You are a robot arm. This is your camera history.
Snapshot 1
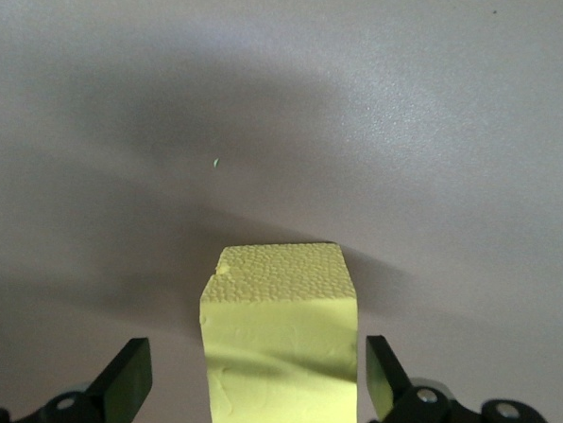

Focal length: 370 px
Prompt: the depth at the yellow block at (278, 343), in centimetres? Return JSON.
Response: {"estimate_cm": 13.5}

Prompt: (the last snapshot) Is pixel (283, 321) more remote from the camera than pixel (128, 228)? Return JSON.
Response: {"estimate": false}

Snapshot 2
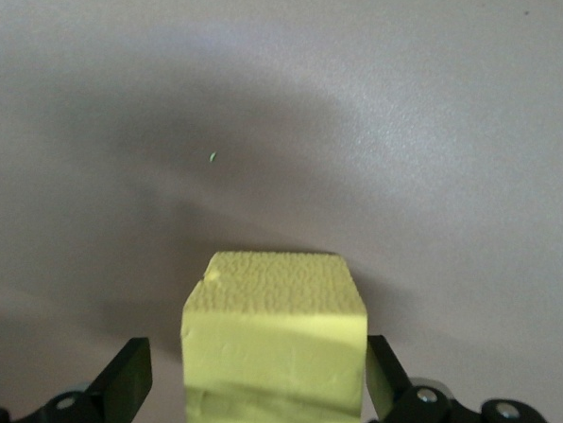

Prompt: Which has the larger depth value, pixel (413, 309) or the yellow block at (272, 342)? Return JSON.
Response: {"estimate": "pixel (413, 309)"}

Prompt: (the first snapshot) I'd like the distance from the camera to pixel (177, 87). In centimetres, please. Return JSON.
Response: {"estimate_cm": 16.6}

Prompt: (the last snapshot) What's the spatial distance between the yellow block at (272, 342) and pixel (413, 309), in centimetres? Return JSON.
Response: {"estimate_cm": 8.6}

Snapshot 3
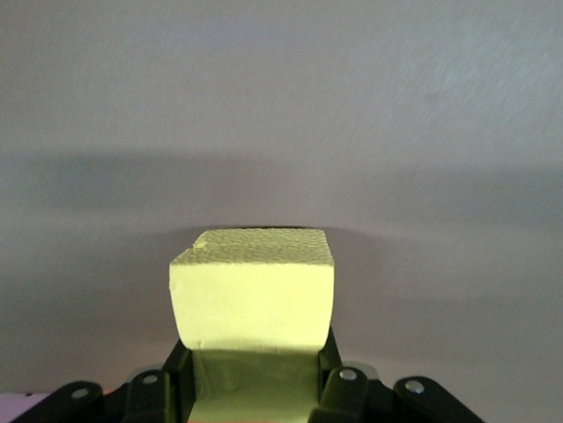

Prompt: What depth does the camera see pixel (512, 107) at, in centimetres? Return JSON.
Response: {"estimate_cm": 17.9}

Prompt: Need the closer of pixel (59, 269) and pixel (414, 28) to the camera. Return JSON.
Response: {"estimate": "pixel (414, 28)"}

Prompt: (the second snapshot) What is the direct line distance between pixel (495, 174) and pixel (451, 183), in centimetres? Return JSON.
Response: {"estimate_cm": 1.9}

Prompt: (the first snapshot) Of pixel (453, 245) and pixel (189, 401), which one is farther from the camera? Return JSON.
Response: {"estimate": "pixel (189, 401)"}

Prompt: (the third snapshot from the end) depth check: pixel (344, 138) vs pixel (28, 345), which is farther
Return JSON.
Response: {"estimate": "pixel (28, 345)"}

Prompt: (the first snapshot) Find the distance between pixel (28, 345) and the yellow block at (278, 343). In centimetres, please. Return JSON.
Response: {"estimate_cm": 16.2}

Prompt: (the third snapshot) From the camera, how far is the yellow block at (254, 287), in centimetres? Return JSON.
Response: {"estimate_cm": 11.9}

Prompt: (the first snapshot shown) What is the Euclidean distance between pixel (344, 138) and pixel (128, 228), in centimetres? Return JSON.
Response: {"estimate_cm": 11.7}

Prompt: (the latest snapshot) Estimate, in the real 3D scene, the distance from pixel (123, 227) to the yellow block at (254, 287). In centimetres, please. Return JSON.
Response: {"estimate_cm": 11.5}

